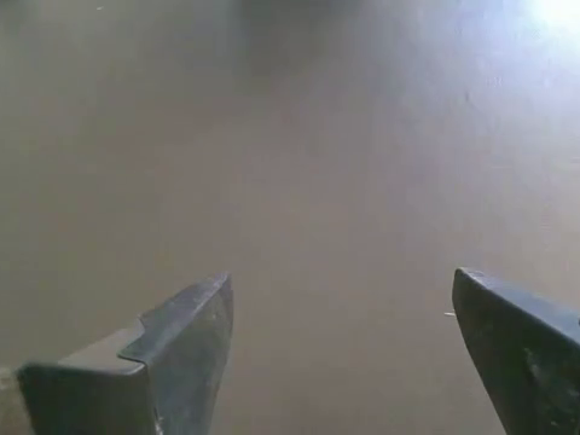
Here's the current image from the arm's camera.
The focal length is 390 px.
depth to the spot at pixel (572, 411)	6.1 cm.
depth to the spot at pixel (286, 125)	24.8 cm.
depth to the spot at pixel (393, 38)	26.8 cm.
depth to the spot at pixel (502, 390)	8.1 cm.
depth to the spot at pixel (13, 239)	24.9 cm.
depth to the spot at pixel (440, 56)	25.0 cm.
depth at the spot at pixel (305, 59)	27.5 cm.
the spot at pixel (305, 59)–the spot at pixel (572, 411) distance	26.0 cm.
